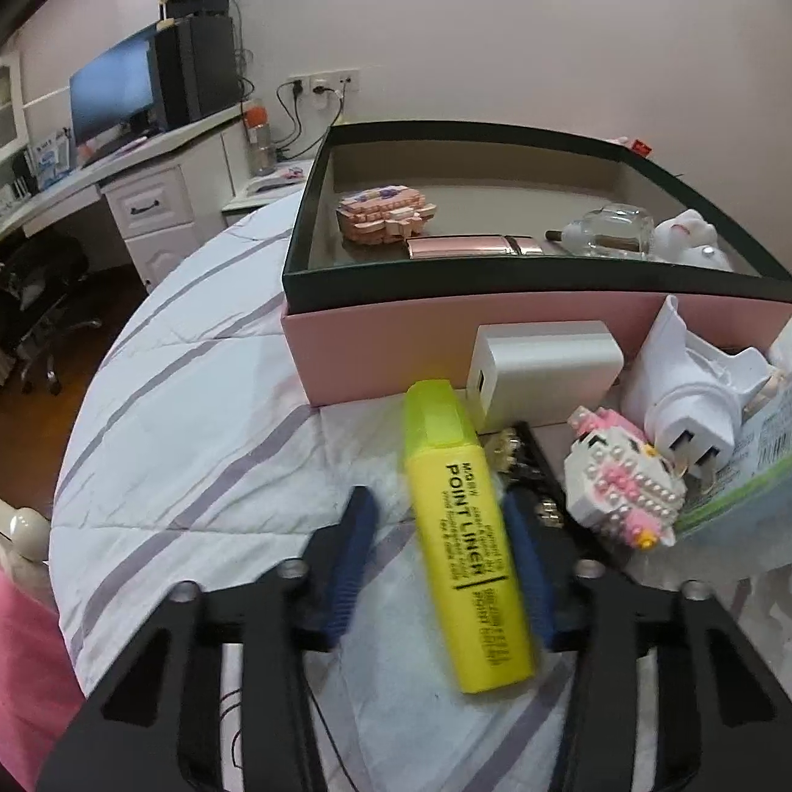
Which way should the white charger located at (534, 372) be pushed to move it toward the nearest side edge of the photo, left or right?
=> right
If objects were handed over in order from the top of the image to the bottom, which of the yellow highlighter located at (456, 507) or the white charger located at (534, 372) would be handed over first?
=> the white charger
